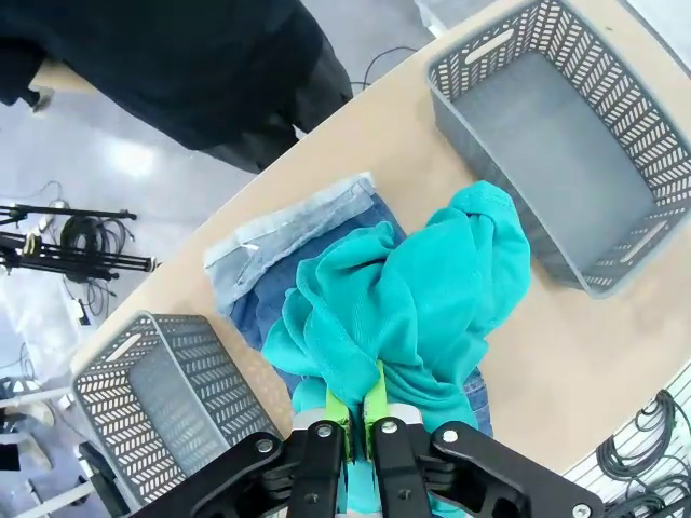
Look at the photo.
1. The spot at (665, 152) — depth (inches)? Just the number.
13.5
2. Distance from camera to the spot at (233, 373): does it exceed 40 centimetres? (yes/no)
Yes
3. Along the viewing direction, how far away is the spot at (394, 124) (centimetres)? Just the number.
50.2
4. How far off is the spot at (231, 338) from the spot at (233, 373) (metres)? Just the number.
0.053
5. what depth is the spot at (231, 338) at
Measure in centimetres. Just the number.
53.7
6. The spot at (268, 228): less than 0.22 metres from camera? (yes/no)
No
